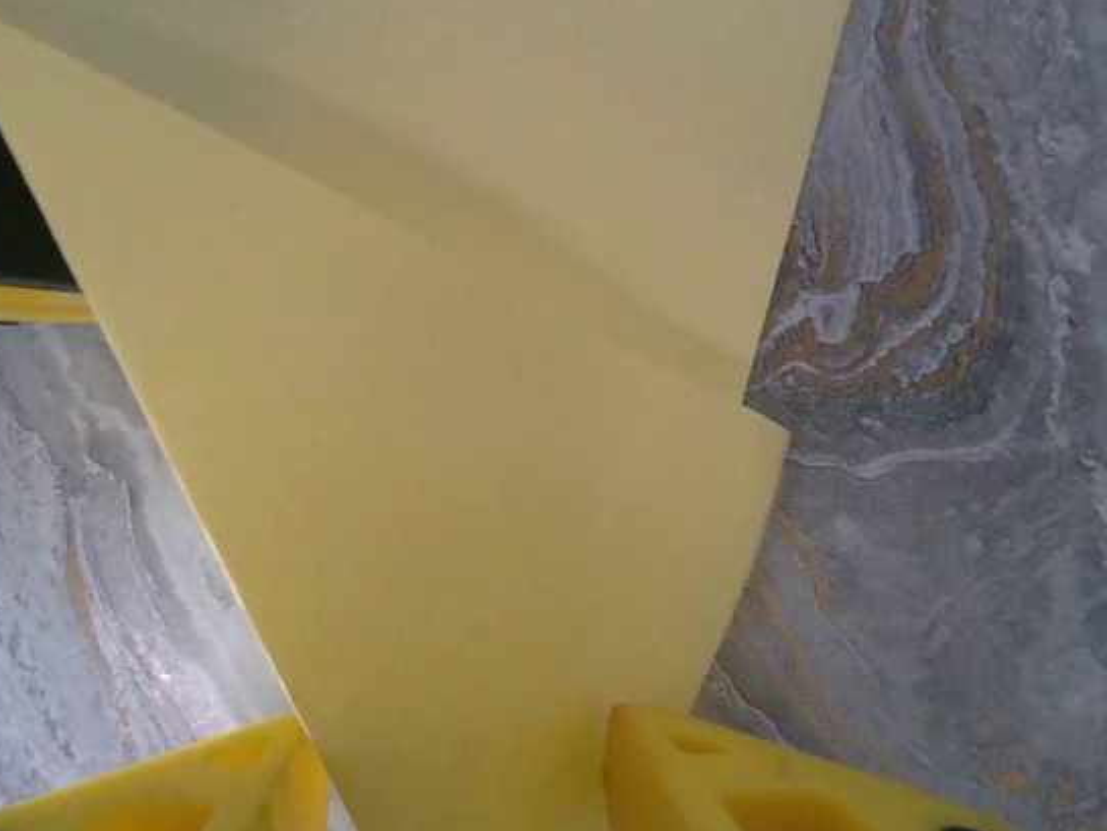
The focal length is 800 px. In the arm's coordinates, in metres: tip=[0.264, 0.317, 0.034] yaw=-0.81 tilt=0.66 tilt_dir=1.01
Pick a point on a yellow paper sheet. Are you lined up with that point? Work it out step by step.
Yellow paper sheet: pixel (482, 523)
Spot straight below the gripper: (468, 748)
Error right in the image ≈ 0.004 m
Error up in the image ≈ 0.025 m
Image right, in the arm's axes = (cos(yaw), sin(yaw)) = (cos(-0.81), sin(-0.81)) = (0.689, -0.724)
Image up, in the arm's axes = (-sin(yaw), cos(yaw)) = (0.724, 0.689)
Move = error right × image right + error up × image up = 0.004 × (0.689, -0.724) + 0.025 × (0.724, 0.689) = (0.021, 0.014) m
New position = tip + move = (0.264, 0.317) + (0.021, 0.014) = (0.285, 0.331) m
Distance to move = √(0.021² + 0.014²) = 0.025 m
Lined up (within 0.02 m)? 0.025 ≥ 0.02, so no
